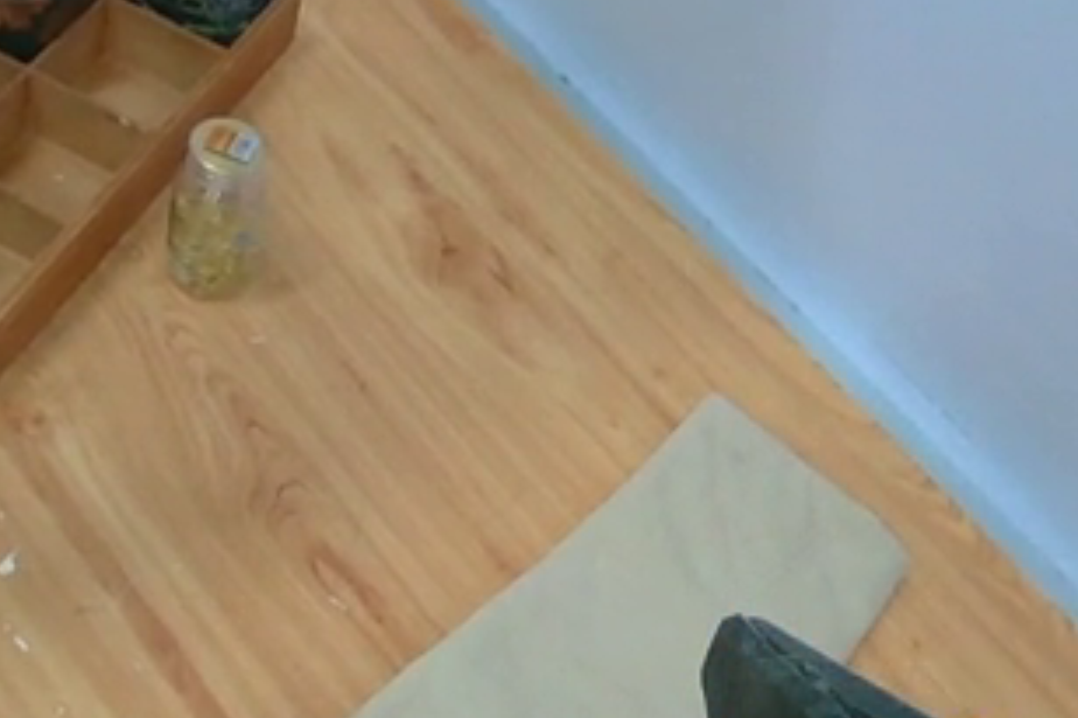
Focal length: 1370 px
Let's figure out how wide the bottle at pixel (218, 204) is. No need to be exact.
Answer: approximately 50 mm
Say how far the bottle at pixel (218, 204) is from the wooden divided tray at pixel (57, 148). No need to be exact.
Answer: approximately 144 mm
